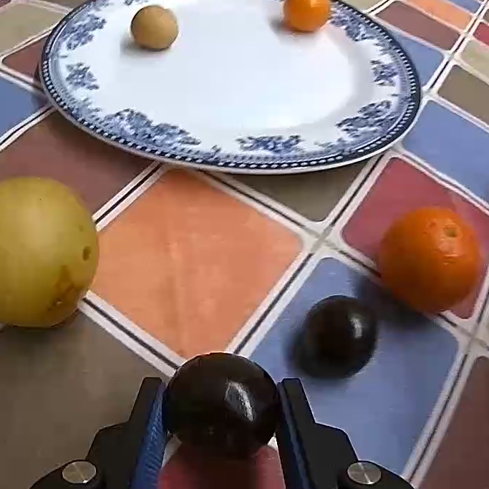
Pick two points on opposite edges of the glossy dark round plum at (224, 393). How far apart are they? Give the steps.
Actual size: about 2.5 cm
Edge pixels: (207, 451), (236, 355)
Size in pixels = sqrt((236 - 207)^2 + (451 - 355)^2) = 100 px
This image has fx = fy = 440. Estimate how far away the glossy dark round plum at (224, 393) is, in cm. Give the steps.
Distance from the camera = focal length * actual size / size in pixels = 440 * 2.5 / 100 = 11.0 cm
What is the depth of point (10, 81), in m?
0.214
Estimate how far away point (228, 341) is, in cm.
14.9
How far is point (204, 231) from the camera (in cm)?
17.1
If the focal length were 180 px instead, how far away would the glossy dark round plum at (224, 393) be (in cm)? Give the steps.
Distance from the camera = focal length * actual size / size in pixels = 180 * 2.5 / 100 = 4.5 cm
